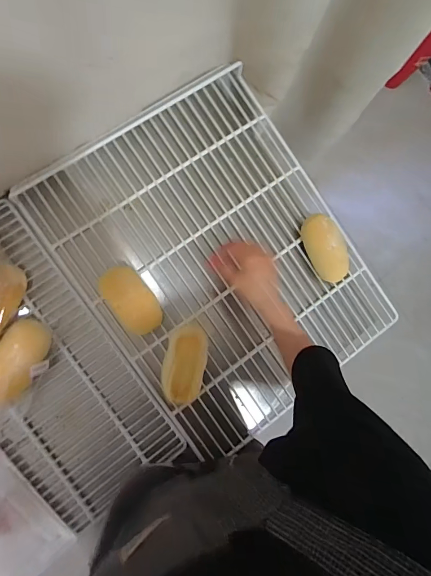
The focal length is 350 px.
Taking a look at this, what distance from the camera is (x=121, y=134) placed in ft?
2.022

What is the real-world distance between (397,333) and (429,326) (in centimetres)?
15.3

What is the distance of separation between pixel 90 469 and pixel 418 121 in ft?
6.006

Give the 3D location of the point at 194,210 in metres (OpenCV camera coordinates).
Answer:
(-0.040, -0.145, 0.645)

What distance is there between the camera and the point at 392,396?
171.3 centimetres

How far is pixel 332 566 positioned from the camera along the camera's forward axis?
22.4 centimetres

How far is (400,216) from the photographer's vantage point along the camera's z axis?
5.230 feet

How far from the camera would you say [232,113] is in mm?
661

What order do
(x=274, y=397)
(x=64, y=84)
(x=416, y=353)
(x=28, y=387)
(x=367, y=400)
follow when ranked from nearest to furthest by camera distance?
(x=64, y=84) → (x=28, y=387) → (x=274, y=397) → (x=416, y=353) → (x=367, y=400)

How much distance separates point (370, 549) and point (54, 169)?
2.129ft

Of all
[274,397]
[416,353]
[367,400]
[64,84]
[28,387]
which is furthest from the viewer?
[367,400]

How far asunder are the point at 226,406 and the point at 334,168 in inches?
61.40

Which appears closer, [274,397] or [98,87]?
[98,87]

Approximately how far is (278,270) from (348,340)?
19.1 cm

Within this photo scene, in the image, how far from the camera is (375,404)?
175.6 cm

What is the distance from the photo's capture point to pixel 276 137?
0.680 meters

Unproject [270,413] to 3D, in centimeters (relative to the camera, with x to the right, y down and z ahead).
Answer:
(10.1, 23.2, 64.1)

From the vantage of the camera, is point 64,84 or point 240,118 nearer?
point 64,84

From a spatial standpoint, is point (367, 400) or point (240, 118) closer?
point (240, 118)

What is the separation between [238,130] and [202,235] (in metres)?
0.216

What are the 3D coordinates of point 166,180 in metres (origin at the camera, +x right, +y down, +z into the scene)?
(-0.090, -0.198, 0.637)

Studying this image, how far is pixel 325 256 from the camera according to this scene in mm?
645

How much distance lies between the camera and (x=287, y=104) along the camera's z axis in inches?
30.32
